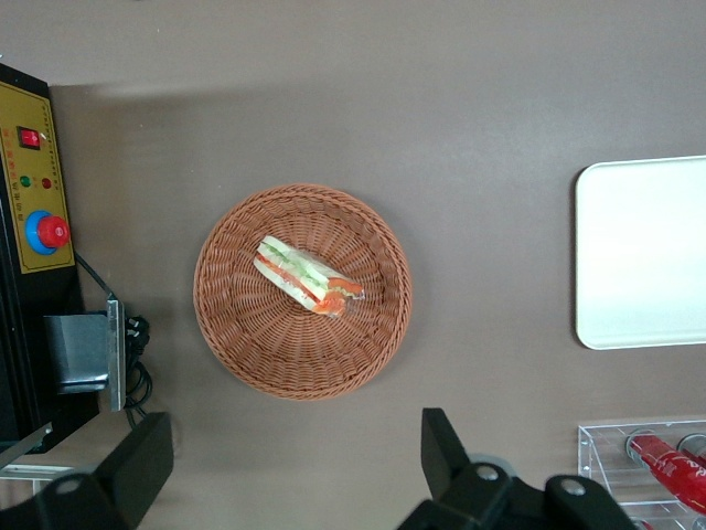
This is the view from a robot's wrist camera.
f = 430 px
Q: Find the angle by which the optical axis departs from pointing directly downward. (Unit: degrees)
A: Approx. 7 degrees.
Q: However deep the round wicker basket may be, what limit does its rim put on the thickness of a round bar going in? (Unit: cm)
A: Approx. 27.3 cm.
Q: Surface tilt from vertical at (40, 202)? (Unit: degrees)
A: Approx. 2 degrees.
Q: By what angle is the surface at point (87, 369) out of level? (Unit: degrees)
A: Approx. 16 degrees.
